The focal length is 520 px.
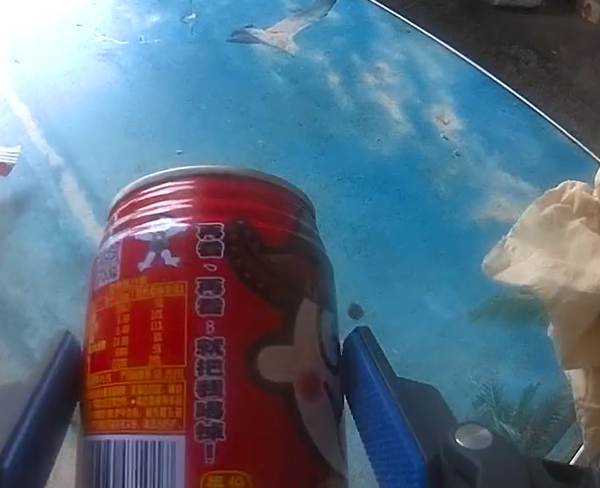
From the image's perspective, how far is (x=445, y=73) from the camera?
320mm

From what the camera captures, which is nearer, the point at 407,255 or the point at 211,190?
the point at 211,190

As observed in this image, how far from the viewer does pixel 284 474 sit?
92 mm

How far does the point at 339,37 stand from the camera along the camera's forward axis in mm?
334

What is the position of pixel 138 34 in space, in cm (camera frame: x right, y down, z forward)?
(-10.9, -14.6, 32.5)

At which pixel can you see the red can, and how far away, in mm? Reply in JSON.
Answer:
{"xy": [211, 373], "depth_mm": 95}

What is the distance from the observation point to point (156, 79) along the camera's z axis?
29.8 centimetres

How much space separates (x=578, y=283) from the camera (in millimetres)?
135

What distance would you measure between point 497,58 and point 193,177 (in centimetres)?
122.1

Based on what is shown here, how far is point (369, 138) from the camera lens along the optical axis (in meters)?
0.281

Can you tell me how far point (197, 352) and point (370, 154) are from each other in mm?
199

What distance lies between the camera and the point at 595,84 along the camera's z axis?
1132 millimetres

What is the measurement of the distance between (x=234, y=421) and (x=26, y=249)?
0.179 m

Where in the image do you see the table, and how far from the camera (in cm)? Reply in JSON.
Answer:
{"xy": [126, 79], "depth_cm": 29.6}

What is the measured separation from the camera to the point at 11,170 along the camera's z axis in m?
0.250

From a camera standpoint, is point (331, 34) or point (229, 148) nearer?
point (229, 148)

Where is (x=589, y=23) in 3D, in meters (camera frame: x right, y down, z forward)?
(0.925, -0.645, 1.312)

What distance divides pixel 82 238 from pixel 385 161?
16.0 centimetres

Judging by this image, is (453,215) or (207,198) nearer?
(207,198)
